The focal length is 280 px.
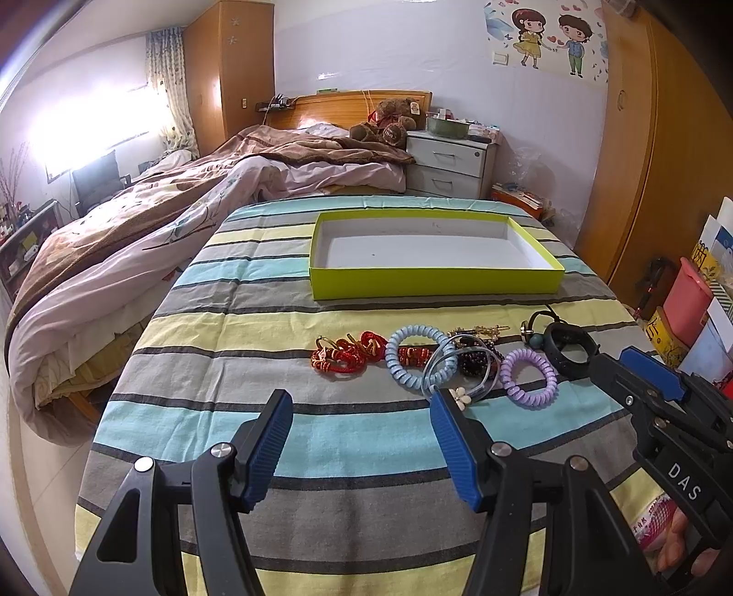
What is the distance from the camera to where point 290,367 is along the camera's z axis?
20.4 cm

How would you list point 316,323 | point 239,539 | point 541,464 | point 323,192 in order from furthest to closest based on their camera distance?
point 323,192 → point 316,323 → point 541,464 → point 239,539

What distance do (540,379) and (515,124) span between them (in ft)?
5.496

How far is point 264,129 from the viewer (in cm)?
171.5

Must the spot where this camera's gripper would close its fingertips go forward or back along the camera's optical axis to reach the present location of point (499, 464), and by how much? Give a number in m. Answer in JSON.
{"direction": "back", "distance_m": 0.063}

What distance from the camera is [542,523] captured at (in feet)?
0.354

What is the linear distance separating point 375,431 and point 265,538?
0.095 meters

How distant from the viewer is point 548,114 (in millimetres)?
994

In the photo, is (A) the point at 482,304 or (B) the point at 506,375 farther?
(A) the point at 482,304

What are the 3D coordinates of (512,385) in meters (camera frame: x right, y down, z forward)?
(0.108, 0.047, 0.181)

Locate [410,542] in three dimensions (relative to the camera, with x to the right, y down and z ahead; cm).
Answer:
(2.4, 11.6, 11.3)

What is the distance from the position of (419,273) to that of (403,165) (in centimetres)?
121.2

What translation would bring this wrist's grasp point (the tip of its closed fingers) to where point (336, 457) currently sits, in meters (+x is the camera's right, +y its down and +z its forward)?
(-0.016, 0.046, 0.022)

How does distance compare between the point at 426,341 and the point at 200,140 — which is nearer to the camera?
the point at 426,341

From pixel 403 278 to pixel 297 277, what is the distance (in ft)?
0.376

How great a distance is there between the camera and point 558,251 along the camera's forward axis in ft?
1.181

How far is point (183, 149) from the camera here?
6.133 feet

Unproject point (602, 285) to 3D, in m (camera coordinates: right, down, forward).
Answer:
(0.346, -0.051, 0.296)

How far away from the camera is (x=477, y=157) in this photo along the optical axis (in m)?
1.036

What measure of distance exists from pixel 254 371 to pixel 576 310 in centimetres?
33.7

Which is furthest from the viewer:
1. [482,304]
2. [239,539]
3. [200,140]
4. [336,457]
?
[200,140]

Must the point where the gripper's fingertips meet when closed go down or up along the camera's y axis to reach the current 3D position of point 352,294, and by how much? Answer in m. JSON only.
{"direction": "up", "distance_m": 0.059}

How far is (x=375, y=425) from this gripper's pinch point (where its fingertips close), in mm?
51

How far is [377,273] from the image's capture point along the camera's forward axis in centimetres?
24.6

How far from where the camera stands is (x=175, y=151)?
1.815 meters

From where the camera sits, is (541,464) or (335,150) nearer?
(541,464)

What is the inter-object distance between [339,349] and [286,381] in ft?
0.148
